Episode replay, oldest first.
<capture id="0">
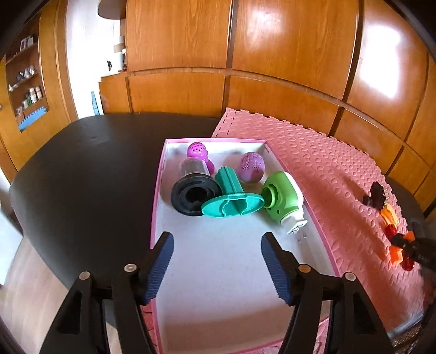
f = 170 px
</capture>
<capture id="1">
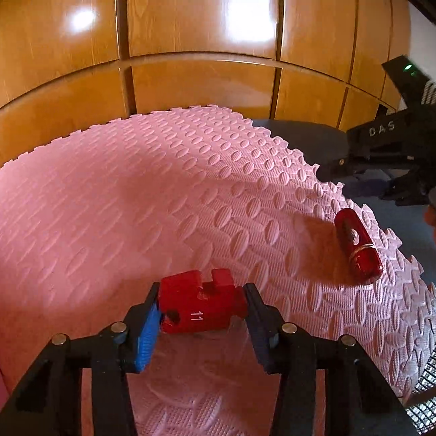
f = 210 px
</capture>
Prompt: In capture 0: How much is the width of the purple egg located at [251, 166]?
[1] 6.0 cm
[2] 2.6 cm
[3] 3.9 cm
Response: [3] 3.9 cm

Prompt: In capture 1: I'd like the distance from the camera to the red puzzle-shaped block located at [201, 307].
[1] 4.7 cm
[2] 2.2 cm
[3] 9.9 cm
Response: [3] 9.9 cm

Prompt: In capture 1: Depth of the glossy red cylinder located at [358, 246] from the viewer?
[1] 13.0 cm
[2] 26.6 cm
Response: [1] 13.0 cm

